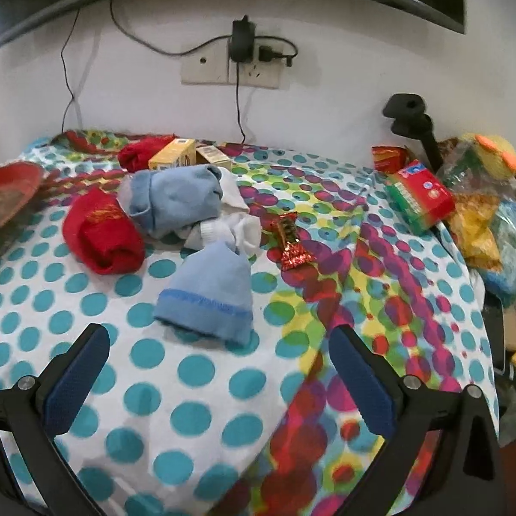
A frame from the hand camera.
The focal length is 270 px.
Question: If the foil-wrapped candy were picked up and set down at the small light blue sock, which way would it have moved across the image: left or right? Return JSON.
Answer: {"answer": "left"}

Question: To land on the foil-wrapped candy, should the polka-dot cloth at x=202, y=370 move up or down on screen? Return JSON.
Answer: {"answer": "up"}

Question: Is the small light blue sock more than 5 inches in width? Return JSON.
Answer: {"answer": false}

Question: In this wrist-camera shot, is the polka-dot cloth at x=202, y=370 to the right or the left of the foil-wrapped candy? Return JSON.
Answer: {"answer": "left"}

